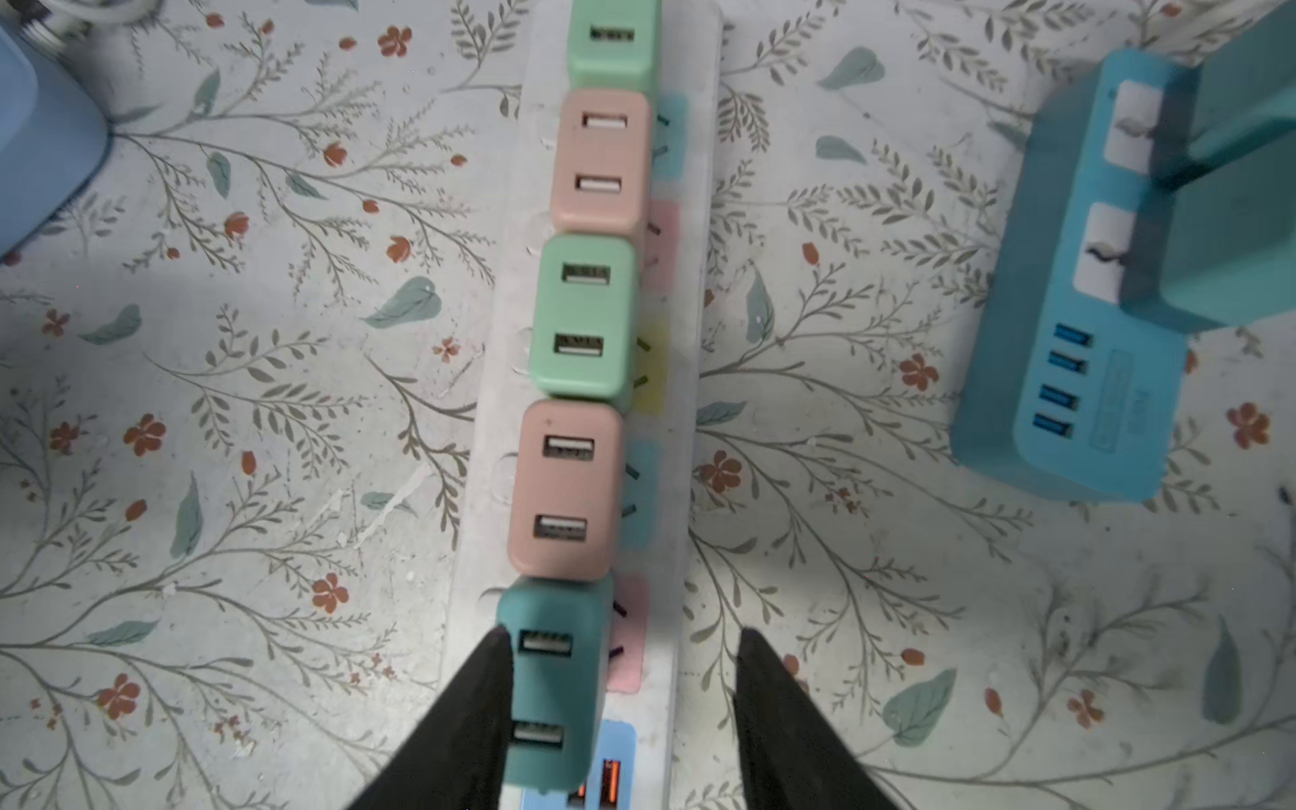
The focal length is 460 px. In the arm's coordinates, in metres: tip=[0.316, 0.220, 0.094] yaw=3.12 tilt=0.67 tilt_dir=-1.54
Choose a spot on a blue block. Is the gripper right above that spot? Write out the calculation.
Blue block: at (1064, 420)
Where the gripper would land: (625, 595)
Offset right in the picture ≈ 0.149 m
Offset up in the picture ≈ 0.052 m
Picture right, in the arm's axes = (cos(yaw), sin(yaw)) = (cos(3.12), sin(3.12)) = (-1.000, 0.022)
Picture up, in the arm's axes = (-sin(yaw), cos(yaw)) = (-0.022, -1.000)
Move = offset right × picture right + offset up × picture up = 0.149 × (-1.000, 0.022) + 0.052 × (-0.022, -1.000) = (-0.150, -0.049) m
Goal = tip + move = (0.316, 0.220) + (-0.150, -0.049) = (0.166, 0.171) m
Distance to move = √((-0.150)² + (-0.049)²) = 0.158 m
Lined up (within 0.02 m)? 0.158 ≥ 0.02, so no
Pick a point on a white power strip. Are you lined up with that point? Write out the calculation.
White power strip: at (663, 414)
Where the gripper would land: (625, 595)
Offset right in the picture ≈ 0.014 m
Offset up in the picture ≈ 0.055 m
Picture right, in the arm's axes = (cos(yaw), sin(yaw)) = (cos(3.12), sin(3.12)) = (-1.000, 0.022)
Picture up, in the arm's axes = (-sin(yaw), cos(yaw)) = (-0.022, -1.000)
Move = offset right × picture right + offset up × picture up = 0.014 × (-1.000, 0.022) + 0.055 × (-0.022, -1.000) = (-0.015, -0.055) m
Goal = tip + move = (0.316, 0.220) + (-0.015, -0.055) = (0.301, 0.165) m
Distance to move = √((-0.015)² + (-0.055)²) = 0.057 m
Lined up (within 0.02 m)? 0.057 ≥ 0.02, so no
